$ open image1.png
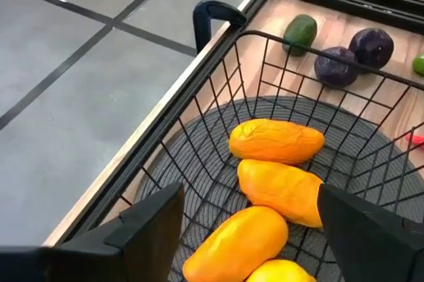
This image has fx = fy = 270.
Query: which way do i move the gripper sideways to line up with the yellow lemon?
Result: right
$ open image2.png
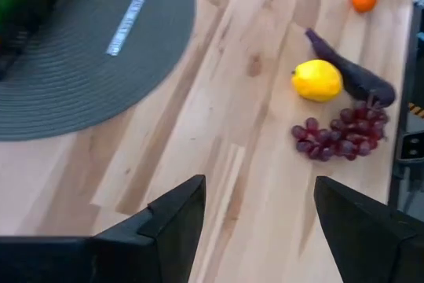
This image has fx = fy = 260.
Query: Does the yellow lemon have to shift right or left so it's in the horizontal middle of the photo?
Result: left
